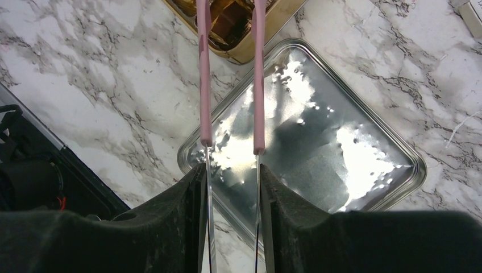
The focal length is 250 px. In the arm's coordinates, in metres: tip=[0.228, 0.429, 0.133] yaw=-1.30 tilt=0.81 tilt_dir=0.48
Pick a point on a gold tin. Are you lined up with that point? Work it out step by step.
Gold tin: pixel (238, 53)
Spot straight below the gripper: (262, 146)
Gap right in the image ≈ -0.014 m
Gap up in the image ≈ 0.086 m
Image right, in the arm's axes = (cos(yaw), sin(yaw)) = (cos(-1.30), sin(-1.30)) = (0.267, -0.964)
Image up, in the arm's axes = (-sin(yaw), cos(yaw)) = (0.964, 0.267)
Move = gap right × image right + gap up × image up = -0.014 × (0.267, -0.964) + 0.086 × (0.964, 0.267) = (0.079, 0.036) m
Target = tip + move = (0.228, 0.429) + (0.079, 0.036) = (0.307, 0.465) m
Length of the move = √(0.079² + 0.036²) = 0.087 m
Lined up (within 0.02 m)? 0.087 ≥ 0.02, so no
